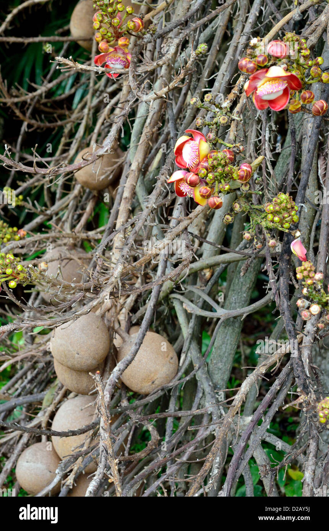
(1) In this picture, how far from the camera is the flower cluster at (208, 170) (metres)?
Solution: Roughly 1.48 m from the viewpoint.
(2) In this picture, how far from the camera is the pink flower at (271, 88) (metres)?
Solution: Roughly 1.38 m from the viewpoint.
(3) In this picture, how far from the camera is the yellow-green bud cluster at (281, 212) (metres)?
Solution: Roughly 1.49 m from the viewpoint.
(4) In this picture, how far from the camera is the cannonball fruit at (73, 421) (metres)?
Solution: Roughly 2.04 m from the viewpoint.
(5) In this picture, how far from the camera is the spot at pixel (9, 267) (metres)?
Solution: Roughly 1.57 m from the viewpoint.
